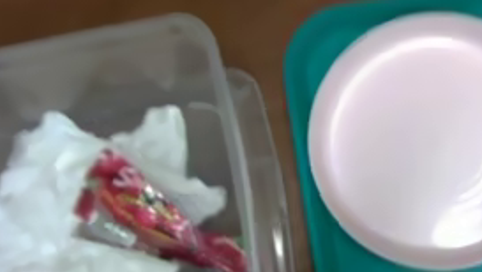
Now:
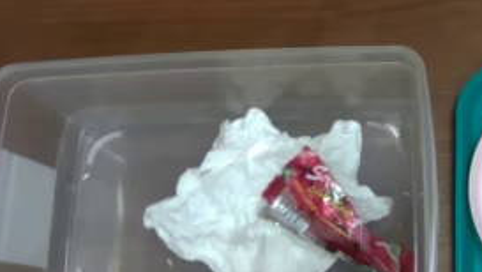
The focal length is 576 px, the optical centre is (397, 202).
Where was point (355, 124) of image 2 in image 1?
[174, 109]
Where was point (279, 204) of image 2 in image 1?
[97, 218]
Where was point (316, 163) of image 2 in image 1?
[122, 165]
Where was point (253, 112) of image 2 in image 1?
[51, 116]
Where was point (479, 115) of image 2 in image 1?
[312, 74]
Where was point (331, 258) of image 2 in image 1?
[172, 266]
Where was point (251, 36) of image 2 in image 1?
[41, 27]
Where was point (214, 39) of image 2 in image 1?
out of view
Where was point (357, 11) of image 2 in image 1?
out of view
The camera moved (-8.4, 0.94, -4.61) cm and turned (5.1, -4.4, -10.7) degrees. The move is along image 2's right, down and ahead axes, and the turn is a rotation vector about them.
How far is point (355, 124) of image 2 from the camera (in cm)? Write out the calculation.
Match in image 1: (174, 109)
Lens distortion: small
With the camera's turn undone = (174, 109) rotated by (-5.1, 4.4, 10.7) degrees = (241, 128)
Shift in x = 241 − 355 = -114 px
Pixels from centre = 241 − 397 = -156 px
Depth = (focal length × move right − pixels from centre × move ahead) / shift = (576 × (-8.4) − (-156) × (-4.61)) / (-114) = (-4838.4 − 719.16) / (-114) = -5557.56 / (-114) = 48.8 cm
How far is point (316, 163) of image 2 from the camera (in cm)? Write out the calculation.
Match in image 1: (122, 165)
Lens distortion: small
With the camera's turn undone = (122, 165) rotated by (-5.1, 4.4, 10.7) degrees = (182, 172)
Shift in x = 182 − 316 = -134 px
Pixels from centre = 182 − 397 = -215 px
Depth = (focal length × move right − pixels from centre × move ahead) / shift = (576 × (-8.4) − (-215) × (-4.61)) / (-134) = (-4838.4 − 991.15) / (-134) = -5829.55 / (-134) = 43.5 cm
